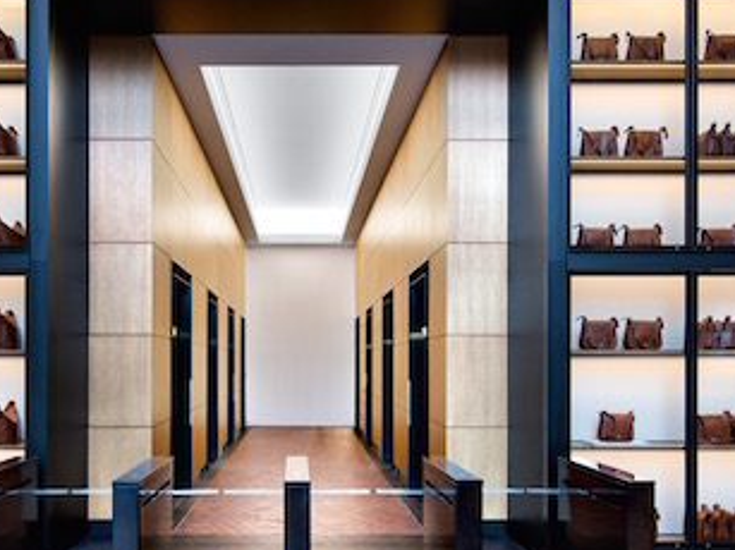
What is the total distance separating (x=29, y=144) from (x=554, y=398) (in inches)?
169

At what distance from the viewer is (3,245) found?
21.2 ft

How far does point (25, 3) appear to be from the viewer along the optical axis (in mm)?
6695

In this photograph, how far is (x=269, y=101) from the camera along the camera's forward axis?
455 inches

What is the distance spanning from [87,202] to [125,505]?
3.57 m

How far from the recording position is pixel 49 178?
650 cm

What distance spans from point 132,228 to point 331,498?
3566 millimetres

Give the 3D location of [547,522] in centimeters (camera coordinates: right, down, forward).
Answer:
(130, 181, 677)

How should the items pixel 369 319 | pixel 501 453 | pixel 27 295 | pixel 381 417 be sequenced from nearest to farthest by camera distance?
pixel 27 295
pixel 501 453
pixel 381 417
pixel 369 319

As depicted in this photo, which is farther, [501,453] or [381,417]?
[381,417]

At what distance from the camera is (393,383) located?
41.4ft

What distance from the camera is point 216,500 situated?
917cm

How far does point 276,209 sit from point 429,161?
449 inches

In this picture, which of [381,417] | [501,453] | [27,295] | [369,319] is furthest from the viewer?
[369,319]

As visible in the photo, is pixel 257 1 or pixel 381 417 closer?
pixel 257 1

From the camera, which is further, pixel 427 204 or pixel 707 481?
pixel 427 204

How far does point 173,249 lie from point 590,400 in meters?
4.53

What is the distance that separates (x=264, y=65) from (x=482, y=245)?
3131 mm

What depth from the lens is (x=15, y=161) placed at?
21.8ft

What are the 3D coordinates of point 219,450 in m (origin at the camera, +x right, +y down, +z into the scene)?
(-2.31, 2.73, 13.91)

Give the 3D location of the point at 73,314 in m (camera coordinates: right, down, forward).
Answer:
(-2.43, 0.33, 7.31)

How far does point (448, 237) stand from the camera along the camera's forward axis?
26.6 feet

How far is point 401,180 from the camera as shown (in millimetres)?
11880
